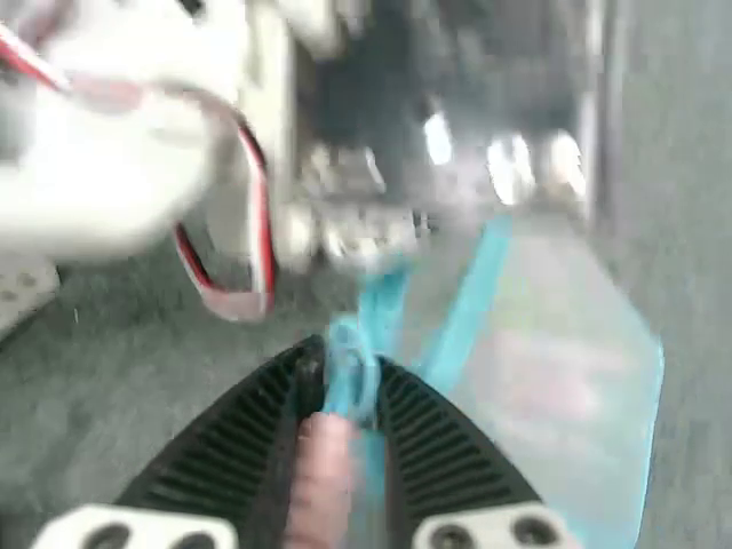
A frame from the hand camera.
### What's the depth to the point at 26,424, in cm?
I'd say 23.1 cm.

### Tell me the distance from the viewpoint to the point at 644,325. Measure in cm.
About 31.8 cm.

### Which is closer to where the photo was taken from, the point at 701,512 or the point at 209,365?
The point at 209,365, I think.

